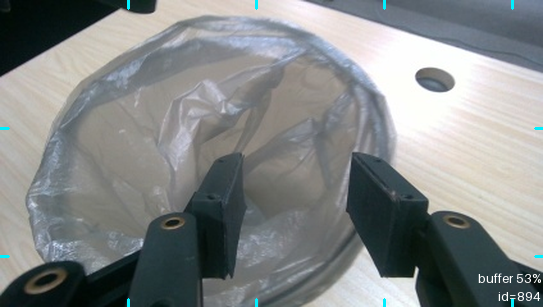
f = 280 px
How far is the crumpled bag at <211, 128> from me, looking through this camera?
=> 17.6 centimeters
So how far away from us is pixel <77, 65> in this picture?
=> 43.8 centimeters
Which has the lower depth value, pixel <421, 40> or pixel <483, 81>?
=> pixel <483, 81>
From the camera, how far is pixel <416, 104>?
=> 35.1 centimeters
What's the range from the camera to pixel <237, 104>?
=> 17.6 centimeters
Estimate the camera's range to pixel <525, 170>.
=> 29.1 centimeters
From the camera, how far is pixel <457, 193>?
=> 28.1 centimeters
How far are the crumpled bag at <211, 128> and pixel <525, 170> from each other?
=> 32.8 centimeters
